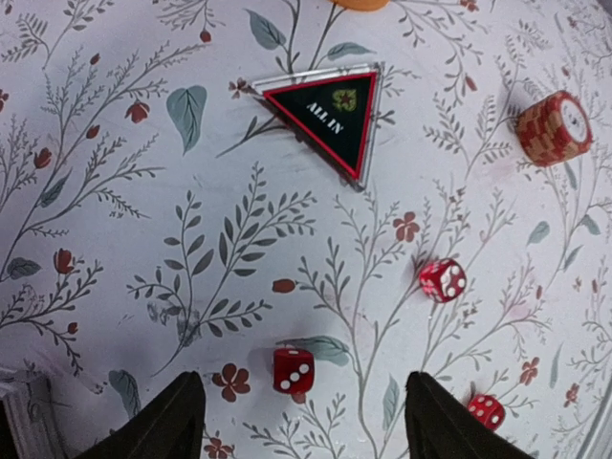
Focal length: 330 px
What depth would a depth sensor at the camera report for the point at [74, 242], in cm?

It's roughly 12.3 cm from the lens.

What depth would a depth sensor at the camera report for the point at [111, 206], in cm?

It's roughly 12.8 cm from the lens.

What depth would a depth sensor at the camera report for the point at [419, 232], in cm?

It's roughly 14.8 cm from the lens.

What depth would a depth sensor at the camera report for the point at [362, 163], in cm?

It's roughly 14.3 cm from the lens.

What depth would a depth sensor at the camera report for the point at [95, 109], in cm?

It's roughly 13.1 cm from the lens.

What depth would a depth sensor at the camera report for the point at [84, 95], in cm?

It's roughly 13.1 cm from the lens.

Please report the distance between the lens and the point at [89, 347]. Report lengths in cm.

Approximately 11.8 cm.

